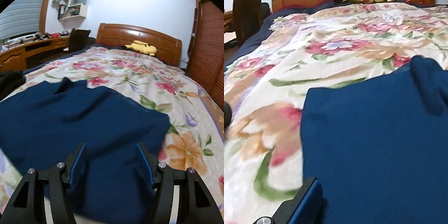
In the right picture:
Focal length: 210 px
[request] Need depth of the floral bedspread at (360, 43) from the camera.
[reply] 61.0 cm
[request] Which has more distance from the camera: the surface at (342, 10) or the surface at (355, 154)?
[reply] the surface at (342, 10)
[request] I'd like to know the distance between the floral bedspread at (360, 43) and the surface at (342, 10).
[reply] 81.9 cm
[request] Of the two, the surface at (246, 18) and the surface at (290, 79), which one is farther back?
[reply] the surface at (246, 18)
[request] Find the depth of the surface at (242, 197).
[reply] 19.3 cm
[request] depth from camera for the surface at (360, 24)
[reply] 88.9 cm
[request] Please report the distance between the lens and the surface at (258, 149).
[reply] 25.7 cm
